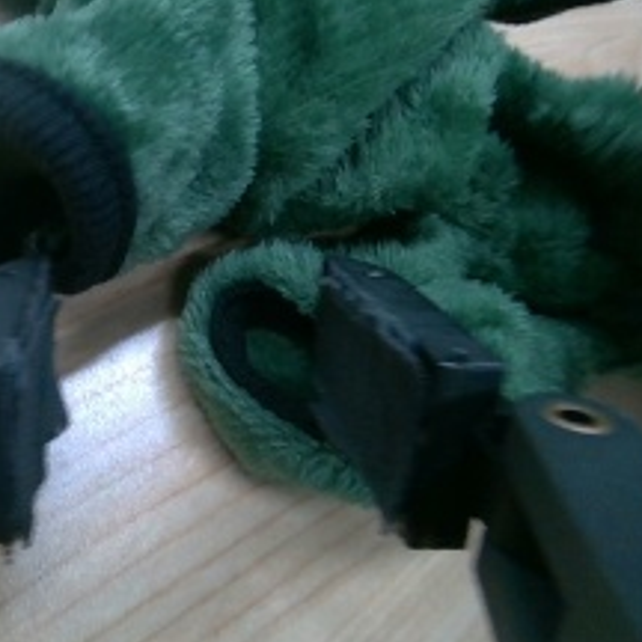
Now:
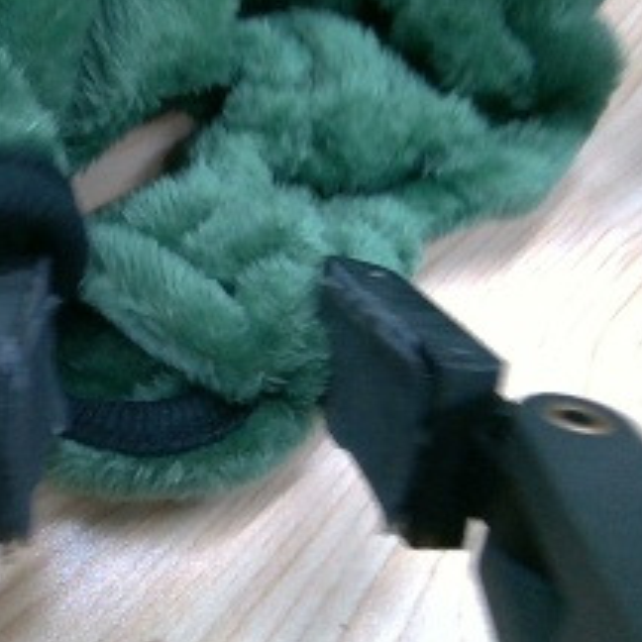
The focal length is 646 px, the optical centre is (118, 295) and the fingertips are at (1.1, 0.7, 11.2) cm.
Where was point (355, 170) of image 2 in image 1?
[545, 291]
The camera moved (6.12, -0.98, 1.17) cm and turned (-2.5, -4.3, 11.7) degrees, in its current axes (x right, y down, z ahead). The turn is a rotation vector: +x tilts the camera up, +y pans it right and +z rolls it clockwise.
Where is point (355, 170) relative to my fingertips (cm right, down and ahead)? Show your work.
Same point in image 1: (545, 291)
Lens distortion: small
Corrected for the turn = (545, 291) rotated by (2.5, 4.3, -11.7) degrees = (607, 165)
Disparity in x = 607 - 355 = 252 px
Pixels from centre = 607 - 118 = 489 px
Depth = (focal length * move right - pixels from centre * move ahead) / disparity = (646 * 6.12 - 489 * 1.17) / 252 = (3953.52 - 572.13) / 252 = 3381.39 / 252 = 13.4 cm
Right of the camera = (x - centre x) * depth / focal length = (355 - 118) * 13.4 / 646 = 4.9 cm
Down from the camera = (y - centre y) * depth / focal length = (170 - 295) * 13.4 / 646 = -2.6 cm
Offset = (right, down, depth) - fingertips = (4.9, -2.6, 13.4) - (1.1, 0.7, 11.2) = (3.8, -3.3, 2.2) cm
Between the fingers? no
